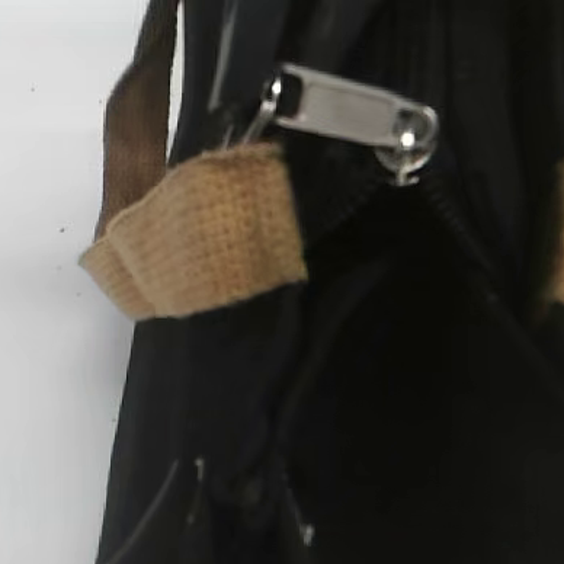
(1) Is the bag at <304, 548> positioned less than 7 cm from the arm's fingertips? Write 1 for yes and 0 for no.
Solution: 1
